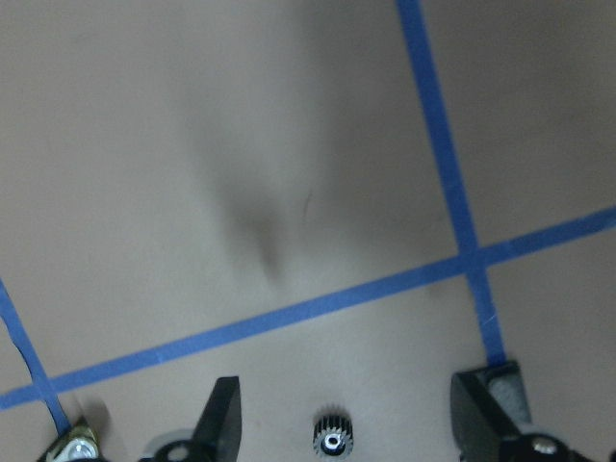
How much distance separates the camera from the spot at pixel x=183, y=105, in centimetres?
roughly 23.0 centimetres
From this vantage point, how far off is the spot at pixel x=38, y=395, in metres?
roughly 0.266 metres
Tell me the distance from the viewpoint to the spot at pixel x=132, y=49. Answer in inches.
roughly 8.9 inches
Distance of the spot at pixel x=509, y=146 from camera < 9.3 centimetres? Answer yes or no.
no
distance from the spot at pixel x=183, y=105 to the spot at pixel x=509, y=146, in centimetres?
roughly 16.6 centimetres
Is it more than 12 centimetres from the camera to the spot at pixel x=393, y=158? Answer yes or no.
yes
